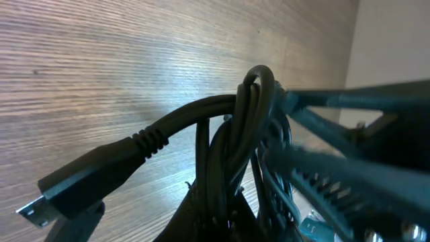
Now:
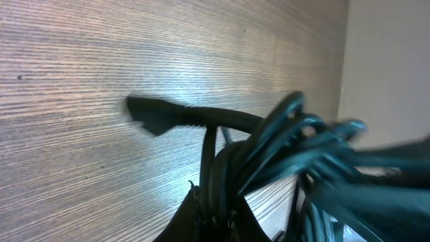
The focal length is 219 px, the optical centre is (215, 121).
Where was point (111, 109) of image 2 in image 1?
[125, 107]
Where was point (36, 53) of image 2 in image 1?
[53, 47]
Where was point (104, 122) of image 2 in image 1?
[118, 121]
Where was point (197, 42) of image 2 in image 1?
[213, 41]
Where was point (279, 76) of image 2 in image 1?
[288, 78]
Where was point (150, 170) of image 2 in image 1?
[159, 170]
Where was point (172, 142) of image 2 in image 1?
[182, 142]
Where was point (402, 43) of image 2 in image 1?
[409, 50]
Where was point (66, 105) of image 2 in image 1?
[81, 103]
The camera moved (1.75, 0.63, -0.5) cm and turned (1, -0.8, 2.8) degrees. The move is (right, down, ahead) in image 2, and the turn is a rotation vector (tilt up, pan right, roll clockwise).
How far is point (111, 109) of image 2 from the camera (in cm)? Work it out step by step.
Same point in image 1: (125, 107)
Lens distortion: small
With the camera's turn undone = (125, 107) rotated by (-1, 0.8, -2.8) degrees = (128, 115)
Disparity in x = 128 - 111 = 17 px
Pixels from centre = 128 - 215 = -87 px
Depth = (focal length · move right - pixels from centre · move ahead) / disparity = (219 · 1.75 - (-87) · (-0.5)) / 17 = (383.25 - 43.5) / 17 = 339.75 / 17 = 20.0 cm
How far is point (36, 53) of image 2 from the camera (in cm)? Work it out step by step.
Same point in image 1: (53, 47)
Lens distortion: small
With the camera's turn undone = (53, 47) rotated by (-1, 0.8, -2.8) degrees = (55, 60)
Disparity in x = 55 - 36 = 19 px
Pixels from centre = 55 - 215 = -160 px
Depth = (focal length · move right - pixels from centre · move ahead) / disparity = (219 · 1.75 - (-160) · (-0.5)) / 19 = (383.25 - 80) / 19 = 303.25 / 19 = 16.0 cm
